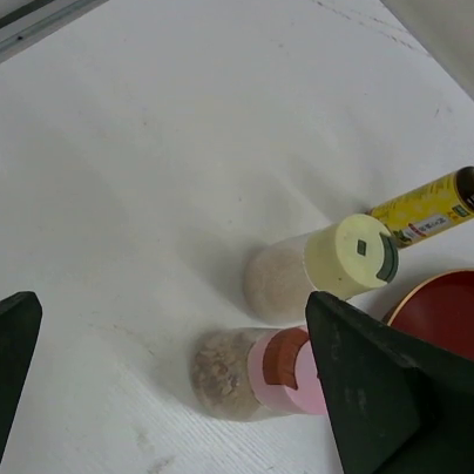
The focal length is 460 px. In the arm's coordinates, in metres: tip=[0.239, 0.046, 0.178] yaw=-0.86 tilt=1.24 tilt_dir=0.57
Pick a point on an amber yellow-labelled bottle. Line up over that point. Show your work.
Amber yellow-labelled bottle: pixel (467, 193)
Going straight down, the gripper lands at: (83, 355)
Error right in the picture ≈ 0.241 m
Error up in the picture ≈ 0.109 m
Picture right, in the arm's axes = (cos(yaw), sin(yaw)) = (cos(-0.86), sin(-0.86)) = (0.652, -0.758)
Picture up, in the arm's axes = (-sin(yaw), cos(yaw)) = (0.758, 0.652)
Move = error right * picture right + error up * picture up = 0.241 * (0.652, -0.758) + 0.109 * (0.758, 0.652) = (0.240, -0.112) m
Goal = tip + move = (0.239, 0.046) + (0.240, -0.112) = (0.479, -0.066) m
Length of the move = sqrt(0.240^2 + (-0.112)^2) = 0.265 m
Lined up before the move (within 0.02 m)? 0.265 >= 0.02, so no
